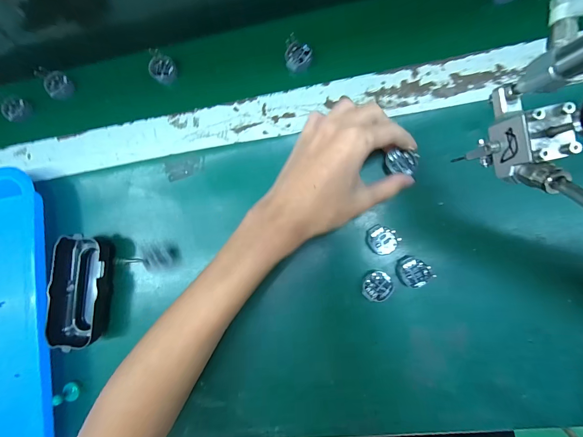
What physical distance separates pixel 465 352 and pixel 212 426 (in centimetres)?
24.9

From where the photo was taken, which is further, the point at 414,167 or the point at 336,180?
the point at 414,167

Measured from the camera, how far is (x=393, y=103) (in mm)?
269

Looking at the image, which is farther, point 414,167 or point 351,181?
point 414,167

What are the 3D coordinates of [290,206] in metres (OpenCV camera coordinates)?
(-0.001, -0.010, 0.208)

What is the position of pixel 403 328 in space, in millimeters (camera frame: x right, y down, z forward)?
(105, 103, 255)

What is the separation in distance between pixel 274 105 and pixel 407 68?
0.453 ft

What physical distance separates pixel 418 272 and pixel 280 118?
203 mm

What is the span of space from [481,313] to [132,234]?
1.181 ft

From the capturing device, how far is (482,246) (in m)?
0.263

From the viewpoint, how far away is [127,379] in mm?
212

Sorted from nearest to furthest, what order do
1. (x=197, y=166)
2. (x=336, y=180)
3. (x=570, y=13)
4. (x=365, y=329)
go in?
(x=570, y=13) < (x=336, y=180) < (x=365, y=329) < (x=197, y=166)

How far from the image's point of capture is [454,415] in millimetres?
238

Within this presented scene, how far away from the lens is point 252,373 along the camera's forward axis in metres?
0.271

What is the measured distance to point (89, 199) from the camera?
12.05 inches

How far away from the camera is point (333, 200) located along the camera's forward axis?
210mm

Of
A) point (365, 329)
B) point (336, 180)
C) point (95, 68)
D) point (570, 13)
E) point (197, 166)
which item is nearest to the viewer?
point (570, 13)

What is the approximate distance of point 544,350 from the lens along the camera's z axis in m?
0.243

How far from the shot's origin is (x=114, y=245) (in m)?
0.294

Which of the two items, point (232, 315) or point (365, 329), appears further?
point (365, 329)

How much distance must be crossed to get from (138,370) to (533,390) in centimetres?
33.2

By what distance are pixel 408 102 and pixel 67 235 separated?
0.369 meters

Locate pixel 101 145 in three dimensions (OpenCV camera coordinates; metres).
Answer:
(-0.218, -0.084, 0.312)
